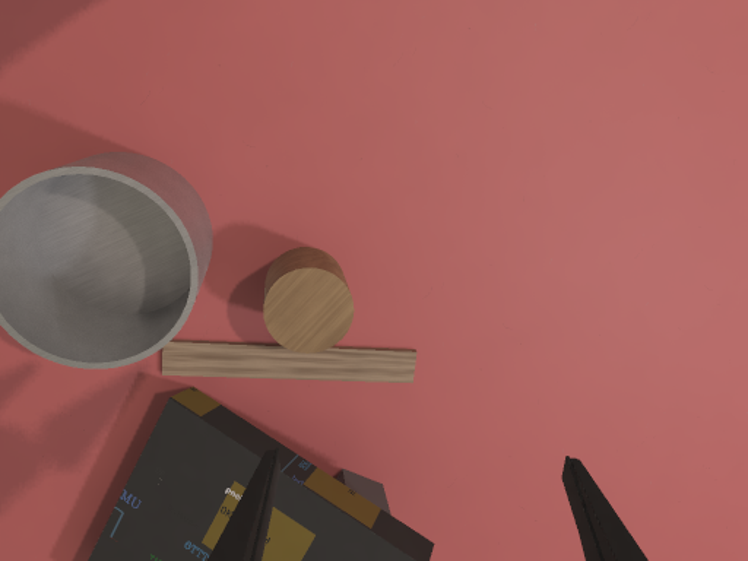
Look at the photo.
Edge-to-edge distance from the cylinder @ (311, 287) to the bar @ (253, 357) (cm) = 1.7 cm
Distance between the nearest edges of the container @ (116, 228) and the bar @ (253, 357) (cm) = 2.0 cm
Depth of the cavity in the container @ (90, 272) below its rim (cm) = 8.6 cm
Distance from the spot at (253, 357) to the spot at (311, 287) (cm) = 9.7 cm
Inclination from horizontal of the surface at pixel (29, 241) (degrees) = 90°
